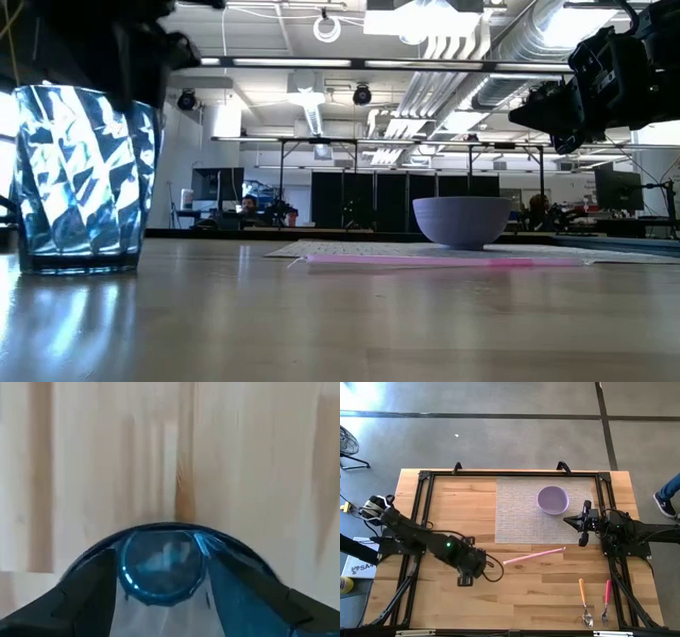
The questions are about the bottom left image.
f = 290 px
pixel column 258, row 538 depth (from camera) (metres)	0.224
pixel column 83, row 436 distance from viewpoint (metres)	0.207
distance from camera to pixel column 128, row 408 (metres)	0.207
pixel column 237, row 527 → pixel column 258, row 538 length (metres)	0.018
distance from camera to pixel column 41, row 386 (metres)	0.201
